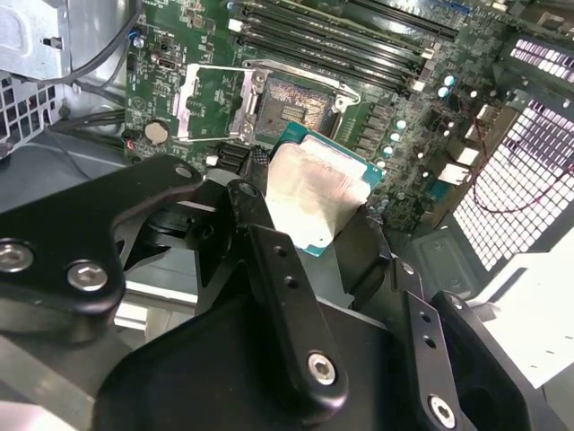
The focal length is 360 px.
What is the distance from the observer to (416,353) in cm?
7.7

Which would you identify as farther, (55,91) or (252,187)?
(55,91)

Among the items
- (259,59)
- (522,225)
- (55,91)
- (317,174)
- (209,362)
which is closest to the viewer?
(209,362)

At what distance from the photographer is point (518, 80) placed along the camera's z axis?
27.2 cm

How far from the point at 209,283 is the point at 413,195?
29.8cm

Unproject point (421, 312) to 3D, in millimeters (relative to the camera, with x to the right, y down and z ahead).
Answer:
(36, 26, 93)

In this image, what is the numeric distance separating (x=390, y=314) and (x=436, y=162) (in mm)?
261

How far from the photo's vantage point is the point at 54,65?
0.21 m

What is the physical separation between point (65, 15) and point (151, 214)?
0.18 meters

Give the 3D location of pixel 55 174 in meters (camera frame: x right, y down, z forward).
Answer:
(-0.197, -0.034, 0.302)

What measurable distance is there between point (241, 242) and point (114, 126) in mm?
305

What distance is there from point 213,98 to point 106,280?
0.27 m

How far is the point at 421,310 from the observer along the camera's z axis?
0.09 metres

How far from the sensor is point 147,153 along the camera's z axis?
336mm

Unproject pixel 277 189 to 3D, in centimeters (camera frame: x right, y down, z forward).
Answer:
(-0.3, -0.9, 14.1)

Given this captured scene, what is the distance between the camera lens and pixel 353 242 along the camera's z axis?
140 mm

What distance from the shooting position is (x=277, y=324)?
2.64 inches

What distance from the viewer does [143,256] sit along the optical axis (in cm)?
10.3

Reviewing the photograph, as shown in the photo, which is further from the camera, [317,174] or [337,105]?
[337,105]

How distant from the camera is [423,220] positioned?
0.34 metres

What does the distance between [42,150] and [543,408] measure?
384mm

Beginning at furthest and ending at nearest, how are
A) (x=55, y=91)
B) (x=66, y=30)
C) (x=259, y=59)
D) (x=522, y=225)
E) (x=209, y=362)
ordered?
(x=55, y=91), (x=259, y=59), (x=522, y=225), (x=66, y=30), (x=209, y=362)

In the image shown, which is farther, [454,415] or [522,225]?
[522,225]
